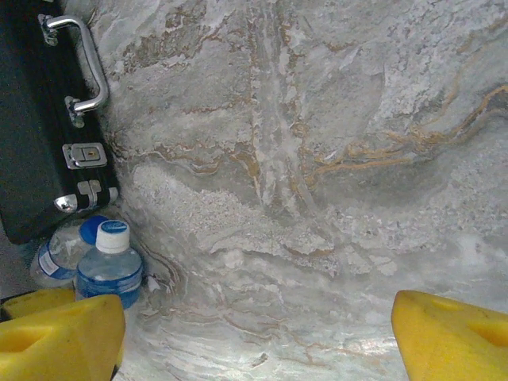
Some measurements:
### Tell me whether the hand should shift up or down, as the wrist camera sees it, to point at the metal handle.
Up.

### does the gripper need to shift left to line up with the black case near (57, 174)
Yes.

### how far do the fingers have to go forward to get to the black case
About 213 mm.

### Should the hand be moved left or right to match up with the blue-capped bottle near (109, 269)?
Left.

### what's the forward distance to the metal handle from the fingertips along the tool axis
About 301 mm.

### The metal handle is on the left or the right of the end effector?
Left.

